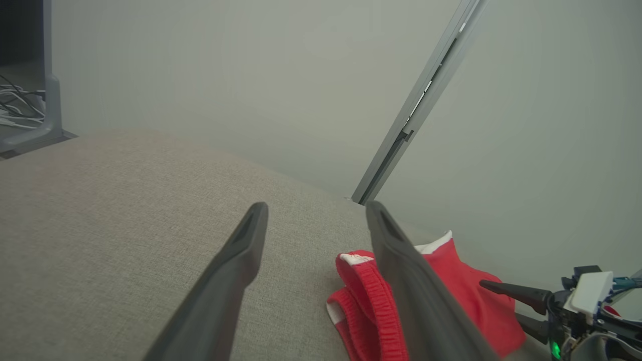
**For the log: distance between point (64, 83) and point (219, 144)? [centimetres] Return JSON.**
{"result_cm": 48.2}

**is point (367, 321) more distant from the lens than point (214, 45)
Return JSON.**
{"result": false}

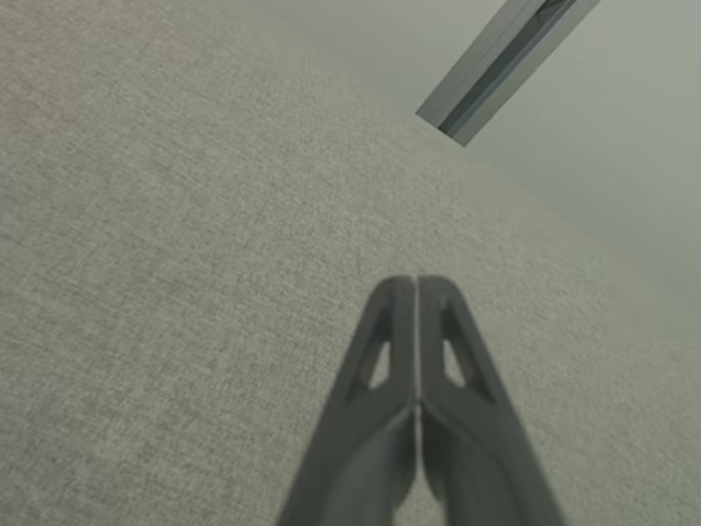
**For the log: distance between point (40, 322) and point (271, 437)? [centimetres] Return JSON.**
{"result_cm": 6.3}

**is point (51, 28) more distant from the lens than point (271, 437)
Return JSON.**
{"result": true}

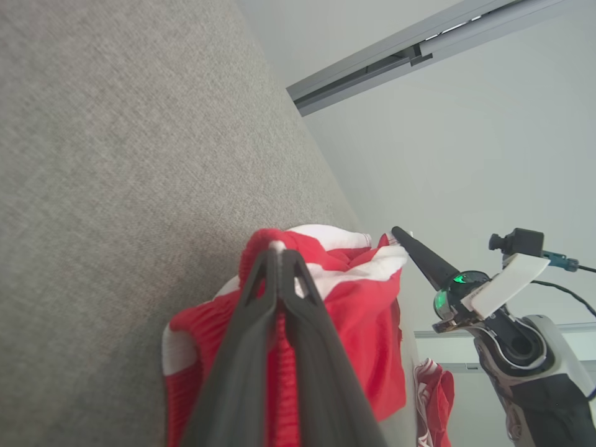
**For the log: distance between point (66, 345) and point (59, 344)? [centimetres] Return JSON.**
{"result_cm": 0.2}

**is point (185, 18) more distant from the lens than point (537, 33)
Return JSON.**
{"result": false}

